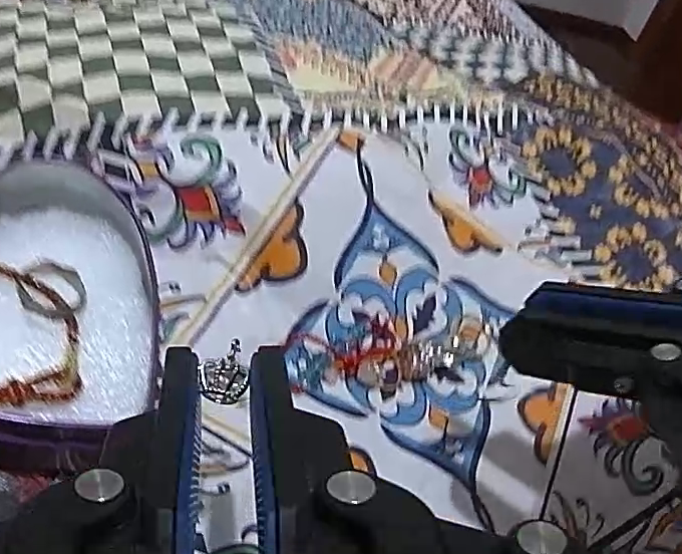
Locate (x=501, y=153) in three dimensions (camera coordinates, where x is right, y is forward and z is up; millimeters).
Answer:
(84, 307, 62)

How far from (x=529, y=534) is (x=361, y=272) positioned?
0.568ft

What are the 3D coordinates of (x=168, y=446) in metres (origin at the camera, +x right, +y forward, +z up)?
(-0.026, 0.091, -0.027)

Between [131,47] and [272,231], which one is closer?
[272,231]

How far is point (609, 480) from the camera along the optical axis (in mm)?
211

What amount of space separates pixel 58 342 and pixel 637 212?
10.61 inches

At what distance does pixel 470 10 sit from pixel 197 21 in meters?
0.417

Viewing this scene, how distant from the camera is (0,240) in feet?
0.575

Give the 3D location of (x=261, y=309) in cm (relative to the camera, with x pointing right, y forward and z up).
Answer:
(-2.9, 22.5, -1.2)

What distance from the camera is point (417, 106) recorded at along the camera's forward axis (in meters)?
0.293

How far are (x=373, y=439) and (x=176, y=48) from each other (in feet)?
0.625

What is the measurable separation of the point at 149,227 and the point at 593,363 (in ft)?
0.533

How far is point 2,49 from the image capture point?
23.6 centimetres

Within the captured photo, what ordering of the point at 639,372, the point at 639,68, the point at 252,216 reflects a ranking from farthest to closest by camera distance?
1. the point at 639,68
2. the point at 252,216
3. the point at 639,372

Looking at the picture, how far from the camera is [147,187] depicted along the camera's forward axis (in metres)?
0.224

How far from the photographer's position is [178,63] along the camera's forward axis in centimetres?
25.7

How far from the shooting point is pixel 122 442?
9.3 centimetres

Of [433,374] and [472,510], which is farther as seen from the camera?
[433,374]

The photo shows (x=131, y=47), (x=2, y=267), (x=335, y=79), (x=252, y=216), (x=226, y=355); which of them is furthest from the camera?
(x=335, y=79)

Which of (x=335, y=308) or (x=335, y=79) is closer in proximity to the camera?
(x=335, y=308)

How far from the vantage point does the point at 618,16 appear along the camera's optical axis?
2.128m

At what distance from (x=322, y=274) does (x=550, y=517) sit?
0.419ft

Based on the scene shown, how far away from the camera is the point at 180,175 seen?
226mm
